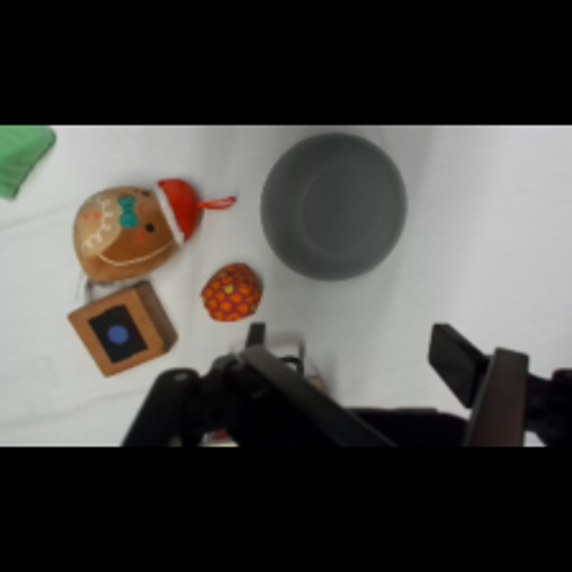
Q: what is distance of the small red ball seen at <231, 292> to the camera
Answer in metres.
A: It's 0.344 metres away.
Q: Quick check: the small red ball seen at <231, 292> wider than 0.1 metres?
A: No
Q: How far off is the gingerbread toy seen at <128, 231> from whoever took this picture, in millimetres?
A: I'd estimate 299 millimetres.
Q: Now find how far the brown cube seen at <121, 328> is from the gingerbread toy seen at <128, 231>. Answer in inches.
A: Just about 5.0 inches.
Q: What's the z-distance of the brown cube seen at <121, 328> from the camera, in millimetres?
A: I'd say 362 millimetres.
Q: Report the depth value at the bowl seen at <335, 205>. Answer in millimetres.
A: Around 320 millimetres.
